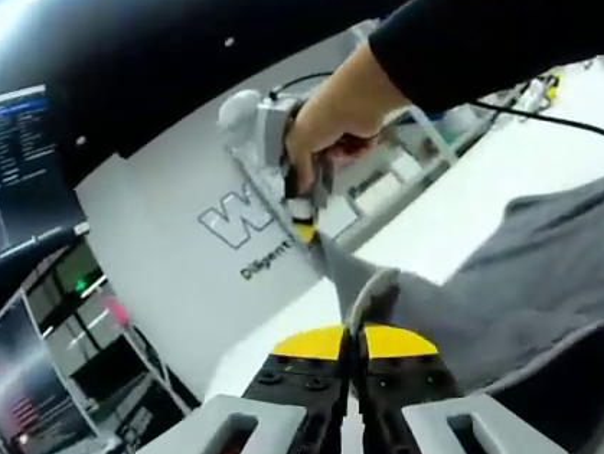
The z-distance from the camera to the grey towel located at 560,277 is 22 cm.
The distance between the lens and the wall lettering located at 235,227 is 279 cm.
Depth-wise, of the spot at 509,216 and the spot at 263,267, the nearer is the spot at 509,216.
